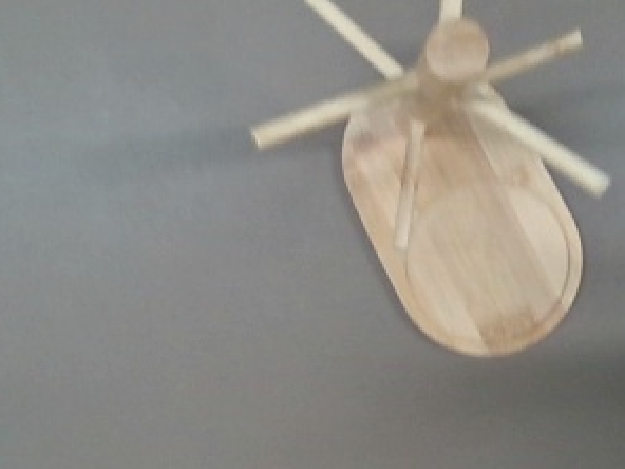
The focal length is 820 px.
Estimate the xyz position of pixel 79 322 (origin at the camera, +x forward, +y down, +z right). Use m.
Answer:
(0.616, 0.066, -0.173)

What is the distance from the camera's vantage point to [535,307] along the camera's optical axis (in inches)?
23.19

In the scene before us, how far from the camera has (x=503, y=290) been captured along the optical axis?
1.936 feet

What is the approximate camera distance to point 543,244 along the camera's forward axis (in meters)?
0.587

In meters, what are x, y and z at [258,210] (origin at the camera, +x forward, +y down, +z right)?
(0.607, -0.017, -0.039)

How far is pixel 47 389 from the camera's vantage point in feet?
2.033

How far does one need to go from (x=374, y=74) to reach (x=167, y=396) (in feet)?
0.928

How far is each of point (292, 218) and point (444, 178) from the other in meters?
0.115

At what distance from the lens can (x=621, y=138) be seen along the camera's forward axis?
1.940 feet

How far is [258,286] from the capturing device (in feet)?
1.998

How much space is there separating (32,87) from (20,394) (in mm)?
228

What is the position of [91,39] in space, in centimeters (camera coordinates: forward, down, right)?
(60.7, -14.2, -16.0)

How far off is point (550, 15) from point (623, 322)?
23.2 centimetres

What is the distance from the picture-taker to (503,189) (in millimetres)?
586

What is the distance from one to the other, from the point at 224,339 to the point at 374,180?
162mm

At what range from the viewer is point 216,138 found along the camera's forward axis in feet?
1.988

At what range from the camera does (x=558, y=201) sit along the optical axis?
23.04 inches

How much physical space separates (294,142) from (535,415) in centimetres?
27.1
